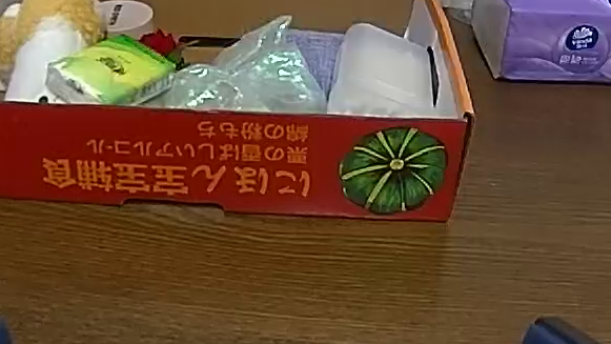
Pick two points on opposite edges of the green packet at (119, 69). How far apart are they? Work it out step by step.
Actual size ~ 7.8 cm
Edge pixels: (48, 69), (175, 69)
Apparent size = 175 - 48 = 127 px
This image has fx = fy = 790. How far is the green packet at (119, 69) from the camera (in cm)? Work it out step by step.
Distance = focal length * actual size / apparent size = 790 * 7.8 / 127 = 48.5 cm
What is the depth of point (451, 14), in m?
0.725
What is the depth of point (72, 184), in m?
0.446
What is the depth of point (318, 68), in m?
0.514
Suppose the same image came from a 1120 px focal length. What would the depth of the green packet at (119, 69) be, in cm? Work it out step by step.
Distance = focal length * actual size / apparent size = 1120 * 7.8 / 127 = 68.8 cm
